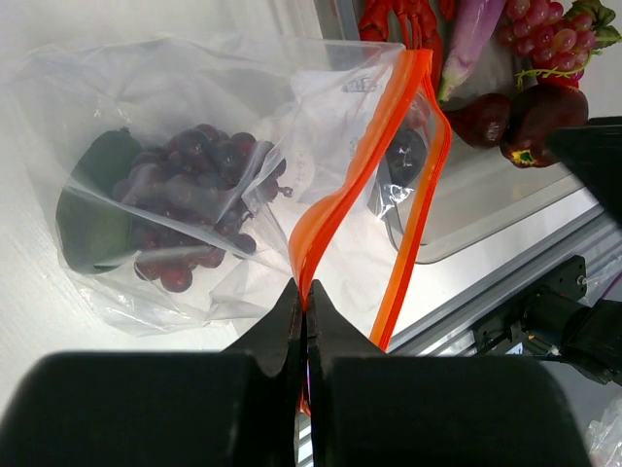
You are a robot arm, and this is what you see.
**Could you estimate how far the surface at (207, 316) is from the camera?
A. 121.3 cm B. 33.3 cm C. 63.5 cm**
B

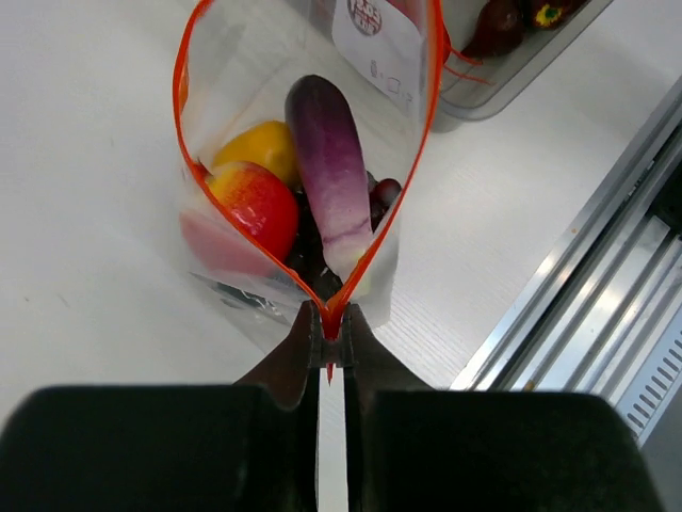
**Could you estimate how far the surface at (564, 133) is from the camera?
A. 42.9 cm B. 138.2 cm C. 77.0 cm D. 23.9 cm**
A

